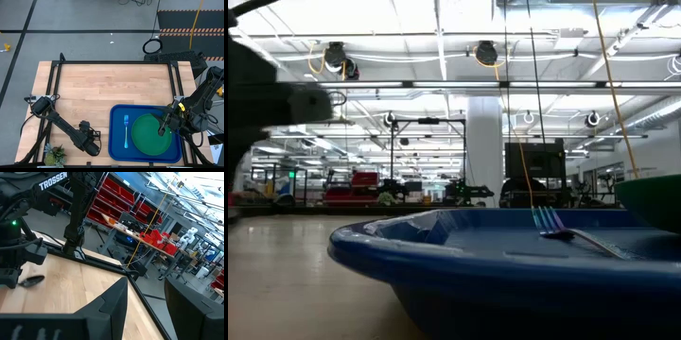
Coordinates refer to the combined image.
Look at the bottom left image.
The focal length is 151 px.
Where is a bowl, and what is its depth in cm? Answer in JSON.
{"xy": [32, 280], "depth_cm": 48.1}
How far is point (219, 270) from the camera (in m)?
4.744
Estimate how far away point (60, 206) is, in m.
3.753
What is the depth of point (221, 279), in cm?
465.4
